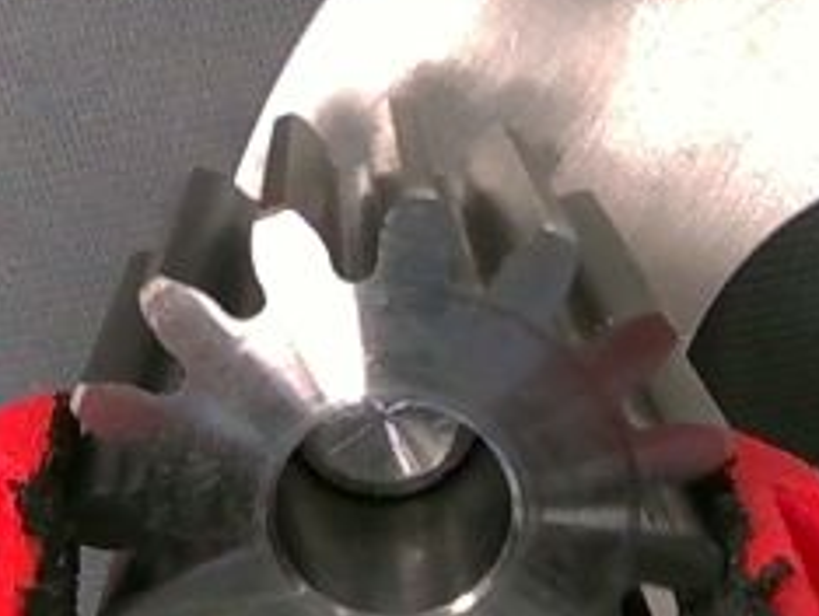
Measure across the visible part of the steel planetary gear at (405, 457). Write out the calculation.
True span ≈ 3.8 cm
Endpoints: (89, 437), (694, 476)
Span in pixels = √((694 − 89)² + (476 − 437)²) = 606 px
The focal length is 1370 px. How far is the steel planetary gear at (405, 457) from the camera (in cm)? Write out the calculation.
Depth = focal length × true span ÷ span in pixels = 1370 × 3.8 ÷ 606 = 8.6 cm
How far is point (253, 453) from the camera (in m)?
0.08
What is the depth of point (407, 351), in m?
0.08
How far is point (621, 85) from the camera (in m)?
0.11
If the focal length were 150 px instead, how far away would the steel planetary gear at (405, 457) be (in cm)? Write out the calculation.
Depth = focal length × true span ÷ span in pixels = 150 × 3.8 ÷ 606 = 0.9 cm
